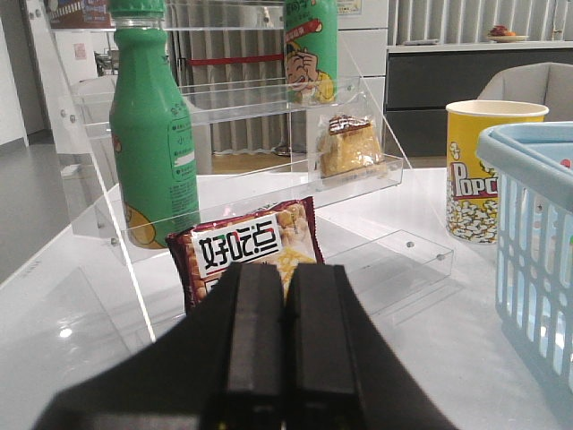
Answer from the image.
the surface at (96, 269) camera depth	22.2 in
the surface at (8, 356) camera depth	16.1 in
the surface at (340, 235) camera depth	25.3 in
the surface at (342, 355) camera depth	3.1 in
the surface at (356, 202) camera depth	30.3 in
